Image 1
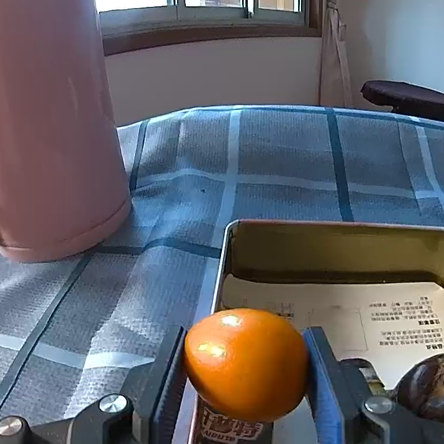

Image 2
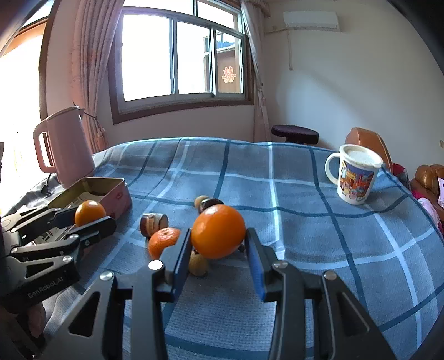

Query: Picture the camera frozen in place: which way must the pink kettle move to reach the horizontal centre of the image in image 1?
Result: right
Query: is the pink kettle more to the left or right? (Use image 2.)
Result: left
